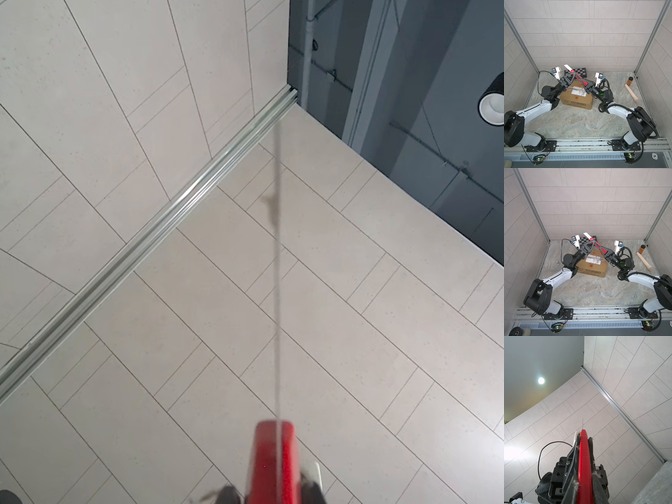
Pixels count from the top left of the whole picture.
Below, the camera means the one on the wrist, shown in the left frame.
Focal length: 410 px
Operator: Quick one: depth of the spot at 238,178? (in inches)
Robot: Roughly 35.0 inches.
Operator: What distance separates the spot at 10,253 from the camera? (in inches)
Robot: Roughly 24.0 inches.
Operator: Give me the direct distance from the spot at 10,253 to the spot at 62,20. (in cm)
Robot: Roughly 31.4 centimeters.
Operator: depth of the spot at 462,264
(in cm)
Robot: Roughly 79.5 centimeters.
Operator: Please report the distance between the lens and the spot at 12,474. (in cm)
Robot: Roughly 72.1 centimeters.
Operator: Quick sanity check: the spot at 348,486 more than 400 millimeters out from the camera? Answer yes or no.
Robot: Yes.
